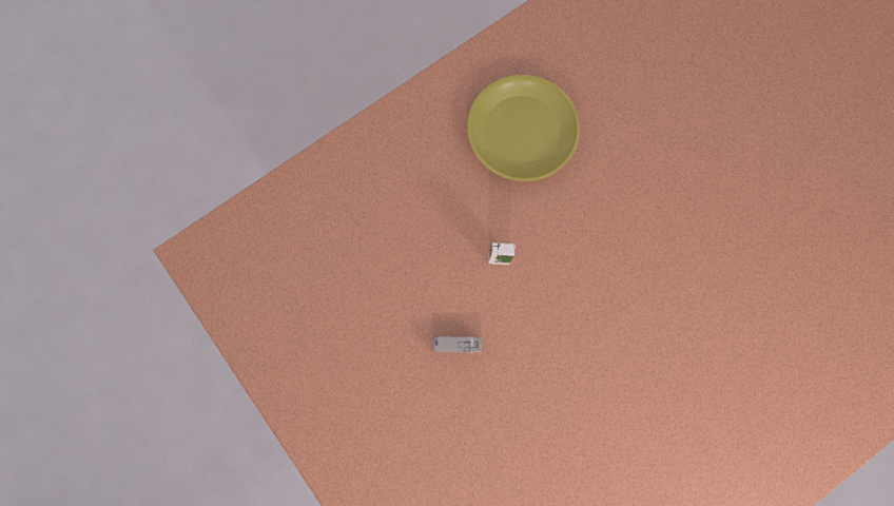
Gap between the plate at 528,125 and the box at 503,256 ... 100 millimeters
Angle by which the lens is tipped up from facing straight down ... 11°
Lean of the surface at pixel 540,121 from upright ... 90°
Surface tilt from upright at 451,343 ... 89°
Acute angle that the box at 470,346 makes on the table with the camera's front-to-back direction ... 88°
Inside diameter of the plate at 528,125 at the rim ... 150 millimeters
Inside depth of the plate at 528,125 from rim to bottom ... 17 millimeters
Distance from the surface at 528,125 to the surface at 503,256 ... 212 millimeters
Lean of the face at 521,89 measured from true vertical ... 56°
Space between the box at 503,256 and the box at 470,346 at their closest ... 104 millimeters
